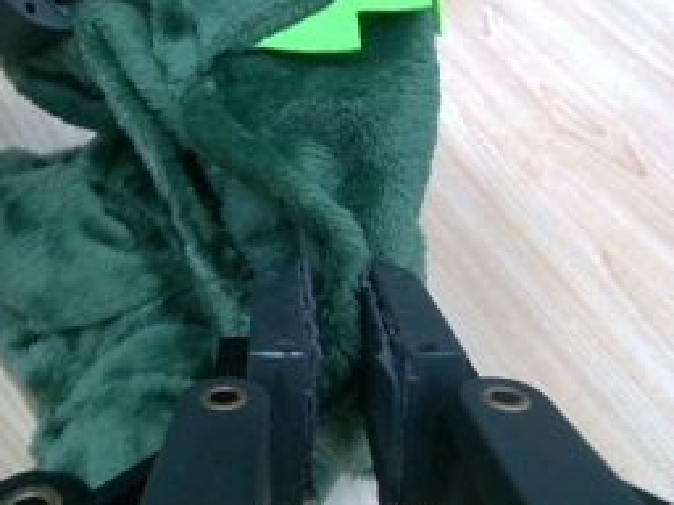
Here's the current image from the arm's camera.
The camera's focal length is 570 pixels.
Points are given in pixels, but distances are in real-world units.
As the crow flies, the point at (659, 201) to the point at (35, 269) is 0.245 meters.
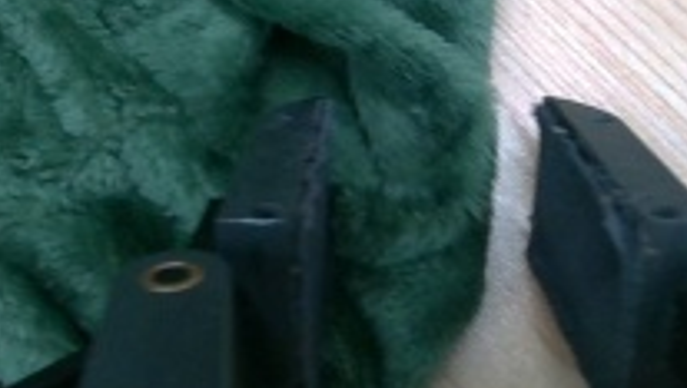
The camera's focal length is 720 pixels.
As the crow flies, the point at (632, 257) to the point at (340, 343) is 0.035 meters.
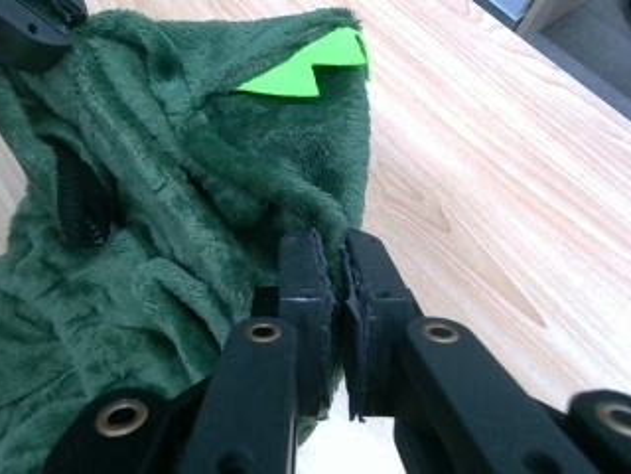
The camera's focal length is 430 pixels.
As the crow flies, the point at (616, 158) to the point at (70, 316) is 0.350 meters.
